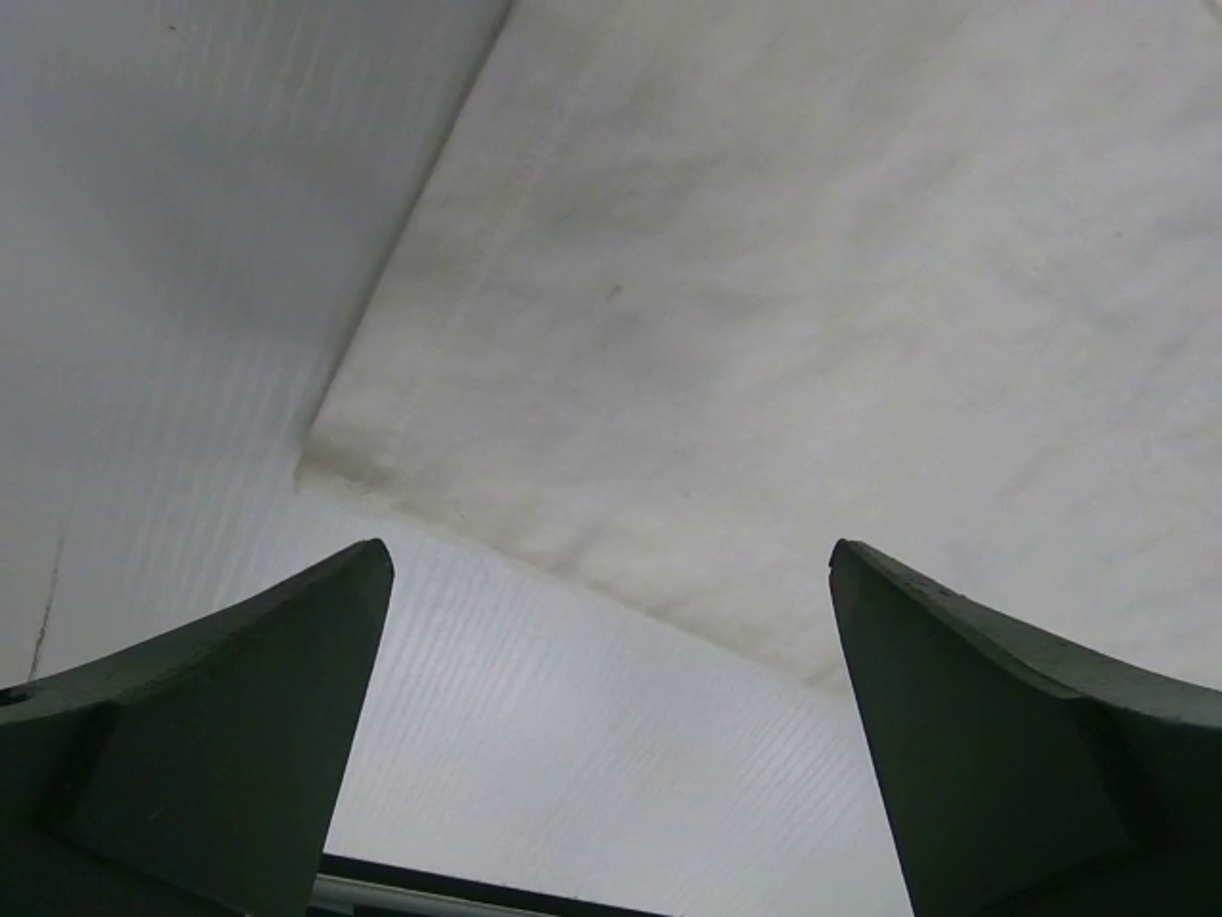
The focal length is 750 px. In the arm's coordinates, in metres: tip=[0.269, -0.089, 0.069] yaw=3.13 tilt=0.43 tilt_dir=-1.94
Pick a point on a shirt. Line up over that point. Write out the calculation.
Shirt: pixel (860, 287)
Where the gripper would land: (575, 434)
Error right in the picture ~ 0.075 m
Error up in the picture ~ 0.037 m
Picture right, in the arm's axes = (cos(yaw), sin(yaw)) = (cos(3.13), sin(3.13)) = (-1.000, 0.012)
Picture up, in the arm's axes = (-sin(yaw), cos(yaw)) = (-0.012, -1.000)
Move = error right * picture right + error up * picture up = 0.075 * (-1.000, 0.012) + 0.037 * (-0.012, -1.000) = (-0.075, -0.036) m
Target = tip + move = (0.269, -0.089) + (-0.075, -0.036) = (0.194, -0.125) m
Distance to move = sqrt((-0.075)**2 + (-0.036)**2) = 0.083 m
Lined up to begin with (within 0.02 m)? 0.083 >= 0.02, so no
